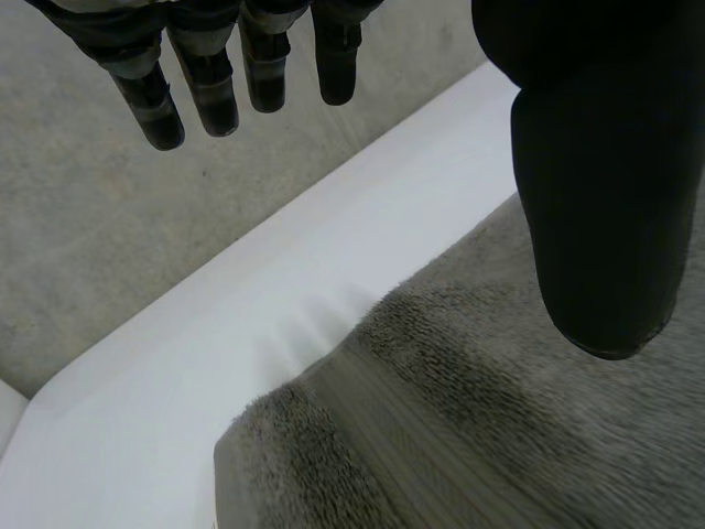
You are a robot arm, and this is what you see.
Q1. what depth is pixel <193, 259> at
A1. 60.3 cm.

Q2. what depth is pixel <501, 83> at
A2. 57.6 cm.

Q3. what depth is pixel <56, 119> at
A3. 49.3 cm.

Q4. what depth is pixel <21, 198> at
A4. 50.1 cm.

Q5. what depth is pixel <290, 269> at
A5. 43.4 cm.

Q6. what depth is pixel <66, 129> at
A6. 49.9 cm.

